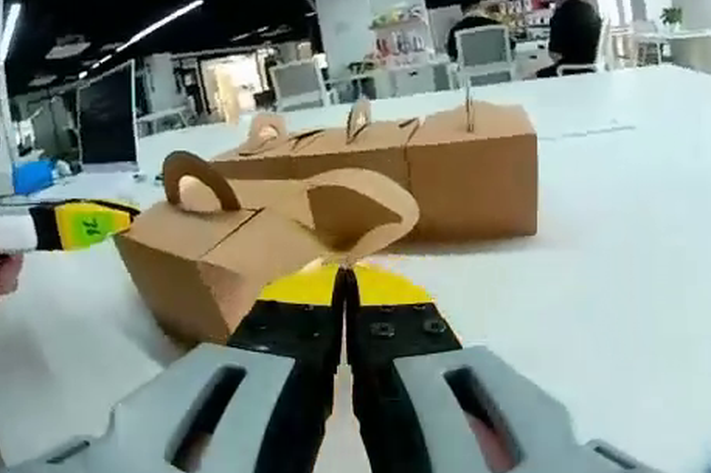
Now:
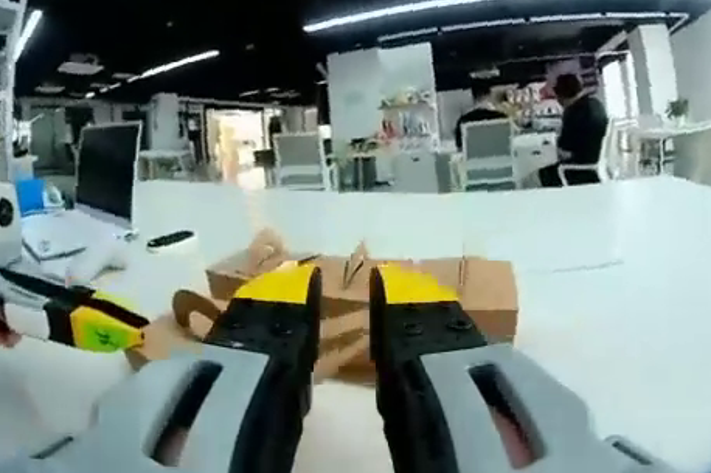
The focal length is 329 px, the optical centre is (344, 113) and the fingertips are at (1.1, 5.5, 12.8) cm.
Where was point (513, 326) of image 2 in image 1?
[533, 156]
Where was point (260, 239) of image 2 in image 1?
[260, 121]
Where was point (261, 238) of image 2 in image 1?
[262, 119]
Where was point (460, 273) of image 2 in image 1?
[468, 116]
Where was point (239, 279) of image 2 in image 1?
[244, 164]
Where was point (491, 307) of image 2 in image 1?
[508, 134]
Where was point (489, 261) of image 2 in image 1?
[498, 105]
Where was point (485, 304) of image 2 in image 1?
[499, 134]
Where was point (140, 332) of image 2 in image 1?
[130, 217]
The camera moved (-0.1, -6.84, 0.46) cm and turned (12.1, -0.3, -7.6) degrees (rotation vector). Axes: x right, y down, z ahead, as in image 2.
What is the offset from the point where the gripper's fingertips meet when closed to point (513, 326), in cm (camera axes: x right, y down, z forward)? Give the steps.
Same point in image 1: (533, 156)
Lens distortion: too large to triangulate
Depth by eye: about 18.0 cm
Right of the camera: about 12.4 cm
Down from the camera: about 15.7 cm
From the fingertips = (right, down, depth) - fingertips = (12.4, 15.7, 18.0) - (1.1, 5.5, 12.8) = (11.3, 10.2, 5.2) cm
Between the fingers? no
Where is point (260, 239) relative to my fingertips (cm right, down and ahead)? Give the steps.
Same point in image 1: (260, 121)
Lens distortion: too large to triangulate
Depth by eye: about 31.4 cm
Right of the camera: about -8.7 cm
Down from the camera: about 13.1 cm
From the fingertips = (right, down, depth) - fingertips = (-8.7, 13.1, 31.4) - (1.1, 5.5, 12.8) = (-9.8, 7.6, 18.6) cm
Between the fingers? no
